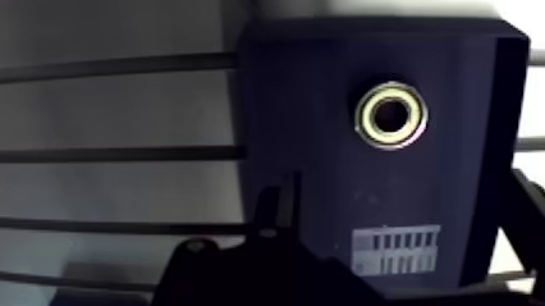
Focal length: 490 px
The longest visible dimension of the white printed label is 5.0 cm.
Looking through the camera, the white printed label is about 27.5 cm away.
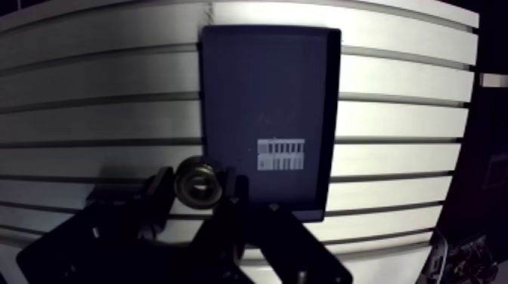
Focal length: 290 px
The longest visible dimension of the white barcode label is 5.0 cm.
Looking through the camera, the white barcode label is about 31.1 cm away.
